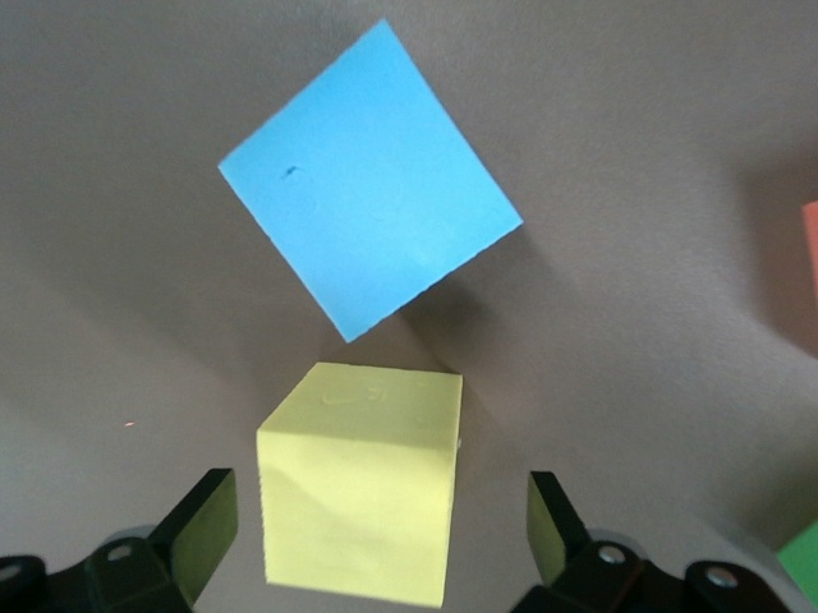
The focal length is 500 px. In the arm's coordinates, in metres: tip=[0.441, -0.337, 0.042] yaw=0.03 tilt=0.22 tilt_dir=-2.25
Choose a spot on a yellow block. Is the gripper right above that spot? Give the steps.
Yellow block: at (361, 491)
Where the gripper would land: (381, 499)
Error right in the picture ≈ -0.005 m
Error up in the picture ≈ 0.008 m
Picture right, in the arm's axes = (cos(yaw), sin(yaw)) = (cos(0.03), sin(0.03)) = (1.000, 0.030)
Picture up, in the arm's axes = (-sin(yaw), cos(yaw)) = (-0.030, 1.000)
Move = error right · picture right + error up · picture up = -0.005 · (1.000, 0.030) + 0.008 · (-0.030, 1.000) = (-0.005, 0.008) m
New position = tip + move = (0.441, -0.337) + (-0.005, 0.008) = (0.436, -0.329) m
Length of the move = √((-0.005)² + 0.008²) = 0.009 m
Lined up (within 0.02 m)? 0.009 < 0.02, so yes
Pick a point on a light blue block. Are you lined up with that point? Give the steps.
Light blue block: at (368, 173)
Where the gripper would land: (381, 499)
Error right in the picture ≈ 0.002 m
Error up in the picture ≈ 0.104 m
Picture right, in the arm's axes = (cos(yaw), sin(yaw)) = (cos(0.03), sin(0.03)) = (1.000, 0.030)
Picture up, in the arm's axes = (-sin(yaw), cos(yaw)) = (-0.030, 1.000)
Move = error right · picture right + error up · picture up = 0.002 · (1.000, 0.030) + 0.104 · (-0.030, 1.000) = (-0.001, 0.104) m
New position = tip + move = (0.441, -0.337) + (-0.001, 0.104) = (0.440, -0.233) m
Length of the move = √((-0.001)² + 0.104²) = 0.104 m
Lined up (within 0.02 m)? 0.104 ≥ 0.02, so no
